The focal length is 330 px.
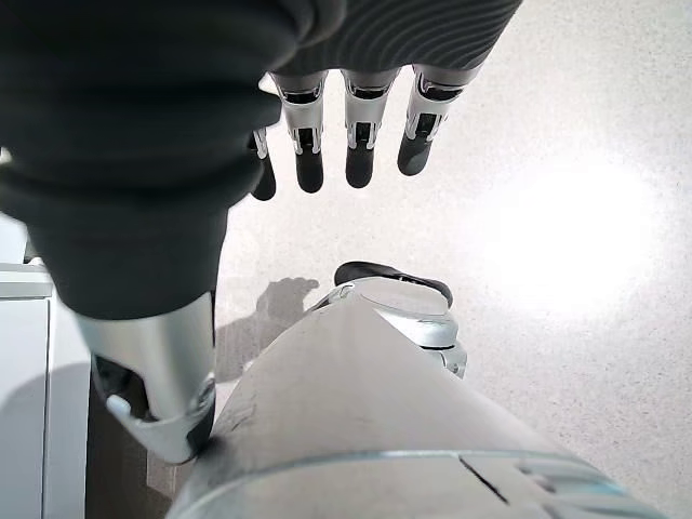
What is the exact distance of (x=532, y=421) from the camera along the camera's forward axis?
20.78 inches

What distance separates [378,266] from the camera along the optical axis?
0.580 m

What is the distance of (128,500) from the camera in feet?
2.234

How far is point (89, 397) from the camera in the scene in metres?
0.580

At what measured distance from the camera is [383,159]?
610 mm
